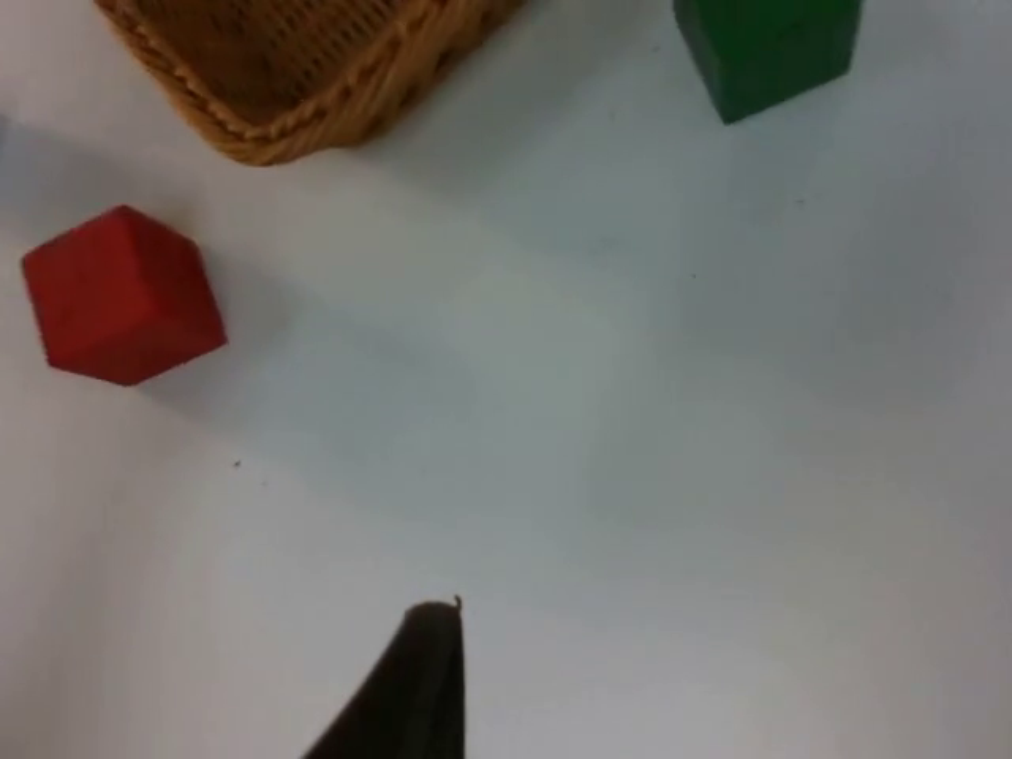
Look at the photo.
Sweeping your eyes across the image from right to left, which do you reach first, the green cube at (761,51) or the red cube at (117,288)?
the green cube
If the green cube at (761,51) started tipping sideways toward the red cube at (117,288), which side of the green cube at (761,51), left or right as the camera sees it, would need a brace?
left
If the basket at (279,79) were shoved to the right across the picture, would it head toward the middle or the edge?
the middle
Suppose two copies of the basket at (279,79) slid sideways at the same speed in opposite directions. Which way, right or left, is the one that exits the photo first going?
left
